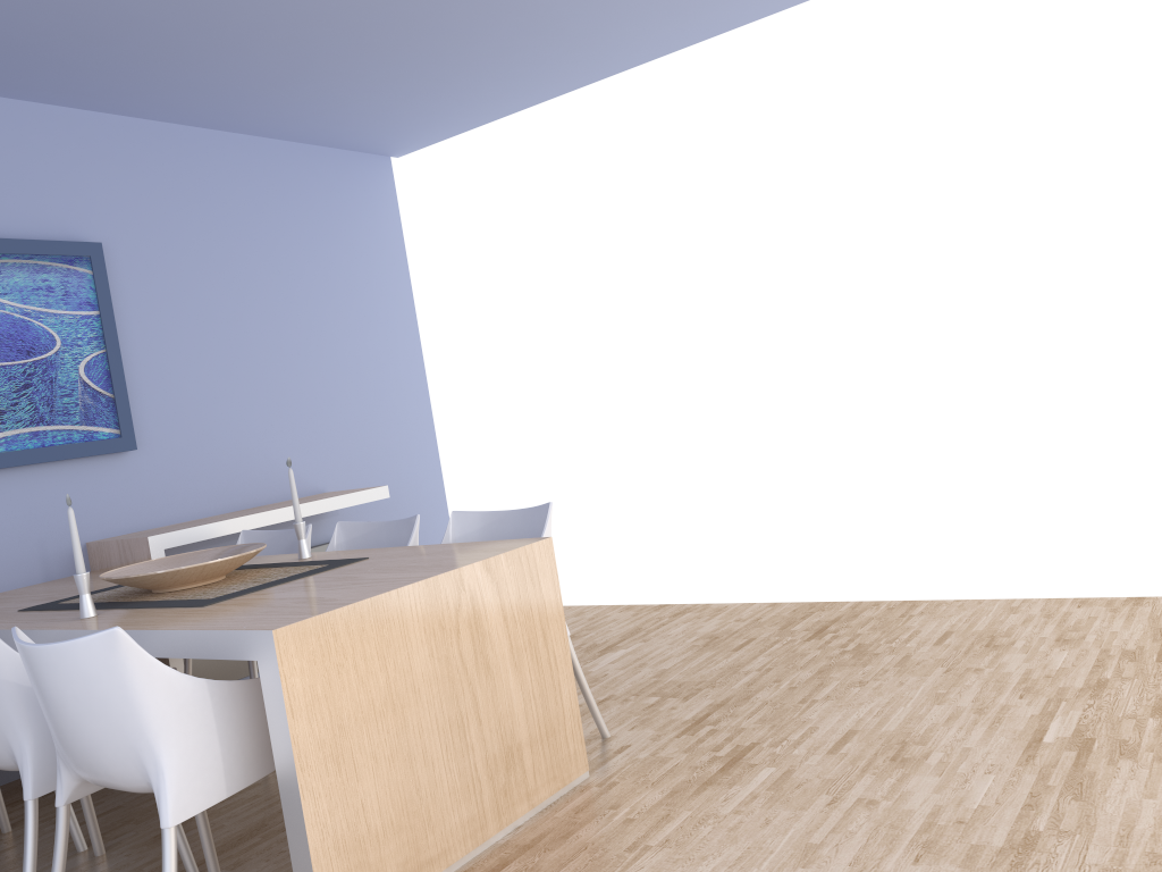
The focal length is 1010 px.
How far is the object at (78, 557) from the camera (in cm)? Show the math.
Opposite edges: (68, 495), (88, 617)
Physical size ≈ 34.3 cm
Apparent size = sqrt((88 - 68)^2 + (617 - 495)^2) = 124 px
Distance from the camera = focal length * physical size / apparent size = 1010 * 34.3 / 124 = 279.4 cm
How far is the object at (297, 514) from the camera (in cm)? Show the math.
Opposite edges: (289, 459), (307, 559)
Physical size ≈ 34.4 cm
Apparent size = sqrt((307 - 289)^2 + (559 - 459)^2) = 102 px
Distance from the camera = focal length * physical size / apparent size = 1010 * 34.4 / 102 = 340.6 cm
